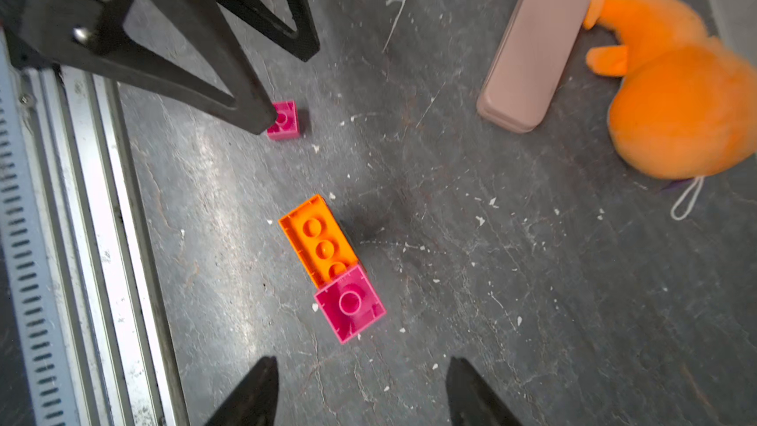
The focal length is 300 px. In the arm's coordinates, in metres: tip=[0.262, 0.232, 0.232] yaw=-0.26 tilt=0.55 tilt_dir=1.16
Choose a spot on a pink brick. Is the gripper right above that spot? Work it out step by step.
Pink brick: pixel (348, 301)
Going straight down, the gripper lands at: (356, 305)
Offset right in the picture: about -0.005 m
Offset up in the picture: about 0.002 m
Picture right, in the arm's axes = (cos(yaw), sin(yaw)) = (cos(-0.26), sin(-0.26)) = (0.966, -0.257)
Picture up, in the arm's axes = (-sin(yaw), cos(yaw)) = (0.257, 0.966)
Move = offset right * picture right + offset up * picture up = -0.005 * (0.966, -0.257) + 0.002 * (0.257, 0.966) = (-0.004, 0.003) m
New position = tip + move = (0.262, 0.232) + (-0.004, 0.003) = (0.258, 0.235) m
Distance to move = sqrt((-0.004)^2 + 0.003^2) = 0.005 m
Lined up (within 0.02 m)? 0.005 < 0.02, so yes
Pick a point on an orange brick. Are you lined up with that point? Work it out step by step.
Orange brick: pixel (310, 228)
Going straight down, the gripper lands at: (356, 305)
Offset right in the picture: about -0.030 m
Offset up in the picture: about 0.042 m
Picture right, in the arm's axes = (cos(yaw), sin(yaw)) = (cos(-0.26), sin(-0.26)) = (0.966, -0.257)
Picture up, in the arm's axes = (-sin(yaw), cos(yaw)) = (0.257, 0.966)
Move = offset right * picture right + offset up * picture up = -0.030 * (0.966, -0.257) + 0.042 * (0.257, 0.966) = (-0.018, 0.048) m
New position = tip + move = (0.262, 0.232) + (-0.018, 0.048) = (0.244, 0.280) m
Distance to move = sqrt((-0.018)^2 + 0.048^2) = 0.051 m
Lined up (within 0.02 m)? 0.051 >= 0.02, so no
